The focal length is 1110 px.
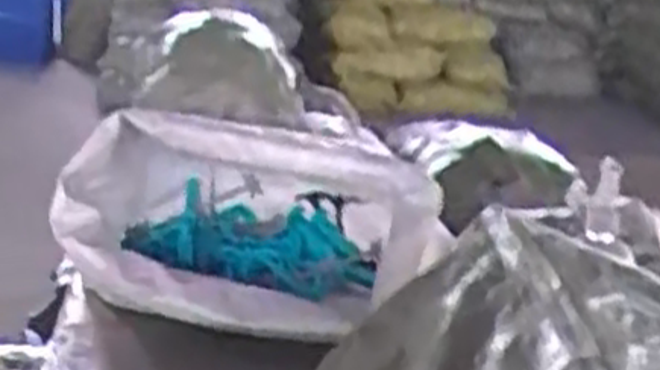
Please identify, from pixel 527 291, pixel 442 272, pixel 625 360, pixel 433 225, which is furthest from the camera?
pixel 433 225

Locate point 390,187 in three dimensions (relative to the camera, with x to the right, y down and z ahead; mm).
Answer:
(62, 2, 1144)

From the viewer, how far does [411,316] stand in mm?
875

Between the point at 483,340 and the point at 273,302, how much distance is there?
0.36 metres

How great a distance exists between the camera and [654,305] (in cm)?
75.6

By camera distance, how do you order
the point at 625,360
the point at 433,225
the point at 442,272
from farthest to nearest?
the point at 433,225
the point at 442,272
the point at 625,360

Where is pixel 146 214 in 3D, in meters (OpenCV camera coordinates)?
(-0.226, 0.037, 1.351)

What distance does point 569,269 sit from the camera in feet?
2.75

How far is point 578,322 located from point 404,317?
15.6cm

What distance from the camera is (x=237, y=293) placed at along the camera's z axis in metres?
1.12

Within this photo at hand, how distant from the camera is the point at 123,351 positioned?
1111 millimetres

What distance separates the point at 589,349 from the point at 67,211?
1.912ft

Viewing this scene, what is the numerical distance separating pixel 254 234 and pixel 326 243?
94 millimetres

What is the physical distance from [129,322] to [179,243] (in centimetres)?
12.3

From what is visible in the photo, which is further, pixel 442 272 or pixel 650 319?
pixel 442 272

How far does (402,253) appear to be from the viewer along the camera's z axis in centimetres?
107.8

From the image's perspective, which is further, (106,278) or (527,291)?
(106,278)

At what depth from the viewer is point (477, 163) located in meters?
2.85

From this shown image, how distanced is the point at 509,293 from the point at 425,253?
0.27m

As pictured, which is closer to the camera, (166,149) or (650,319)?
(650,319)

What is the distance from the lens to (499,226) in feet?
3.04

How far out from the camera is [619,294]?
2.569 feet

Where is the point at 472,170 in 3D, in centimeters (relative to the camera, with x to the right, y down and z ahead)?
(36.0, -3.7, 284.5)
